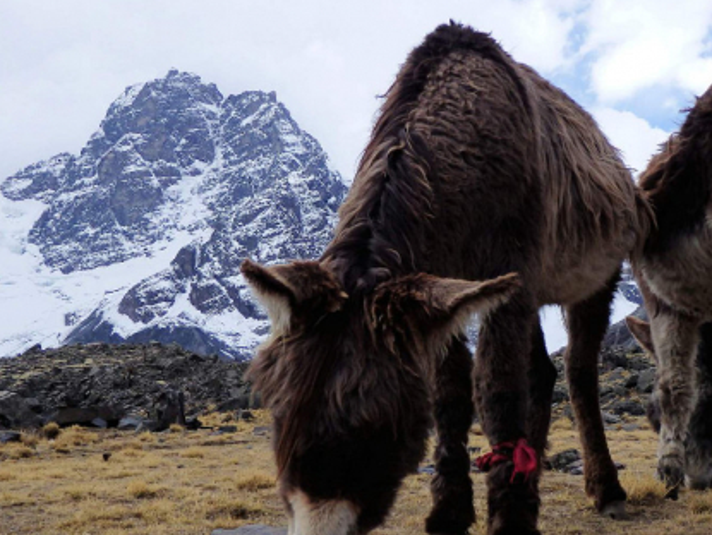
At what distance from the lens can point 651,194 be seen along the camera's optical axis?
614cm

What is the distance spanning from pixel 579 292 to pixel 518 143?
1.60 metres

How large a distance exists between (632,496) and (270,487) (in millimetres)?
4203

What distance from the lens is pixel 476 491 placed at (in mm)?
7598

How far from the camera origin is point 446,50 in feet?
16.1

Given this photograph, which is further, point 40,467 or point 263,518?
point 40,467

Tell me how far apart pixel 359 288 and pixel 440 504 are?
71.7 inches

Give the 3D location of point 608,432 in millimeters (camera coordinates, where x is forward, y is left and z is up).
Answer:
(15059, -5298, -3477)

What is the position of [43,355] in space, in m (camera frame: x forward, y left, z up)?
(49.66, 20.34, -5.77)

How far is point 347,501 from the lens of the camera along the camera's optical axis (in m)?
3.18

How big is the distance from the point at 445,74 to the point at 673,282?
3.00m

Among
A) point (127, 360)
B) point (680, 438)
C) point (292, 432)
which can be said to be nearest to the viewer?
point (292, 432)

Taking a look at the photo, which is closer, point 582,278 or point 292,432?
point 292,432

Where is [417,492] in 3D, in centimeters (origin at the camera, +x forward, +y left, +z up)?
(735, -63, -227)

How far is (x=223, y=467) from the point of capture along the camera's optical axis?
1179 centimetres

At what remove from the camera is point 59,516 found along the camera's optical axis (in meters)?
7.19

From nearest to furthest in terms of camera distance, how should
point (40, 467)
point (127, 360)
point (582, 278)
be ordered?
1. point (582, 278)
2. point (40, 467)
3. point (127, 360)

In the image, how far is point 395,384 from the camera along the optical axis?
10.8ft

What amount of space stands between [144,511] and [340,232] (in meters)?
4.27

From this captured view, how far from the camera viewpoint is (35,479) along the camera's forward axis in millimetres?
10938

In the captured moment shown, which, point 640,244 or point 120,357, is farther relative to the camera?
point 120,357

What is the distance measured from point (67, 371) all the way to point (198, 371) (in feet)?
22.1

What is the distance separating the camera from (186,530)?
6.01m
